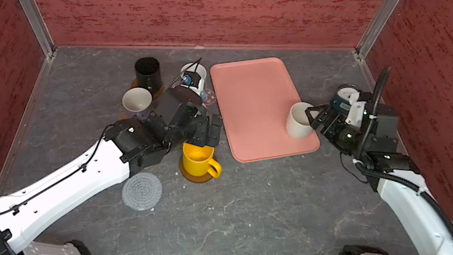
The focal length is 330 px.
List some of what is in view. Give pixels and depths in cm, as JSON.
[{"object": "black mug", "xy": [147, 69], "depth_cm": 104.0}, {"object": "brown wooden round coaster", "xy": [197, 179], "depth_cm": 91.1}]
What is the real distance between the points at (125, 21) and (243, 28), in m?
0.426
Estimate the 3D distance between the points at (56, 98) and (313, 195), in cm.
84.8
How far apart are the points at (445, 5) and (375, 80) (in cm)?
38.9
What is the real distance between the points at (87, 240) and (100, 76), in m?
0.524
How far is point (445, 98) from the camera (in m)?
0.873
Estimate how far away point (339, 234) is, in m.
0.831
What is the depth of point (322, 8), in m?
1.128
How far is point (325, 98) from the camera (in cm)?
109.8
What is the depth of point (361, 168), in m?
0.611
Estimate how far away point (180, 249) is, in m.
0.808
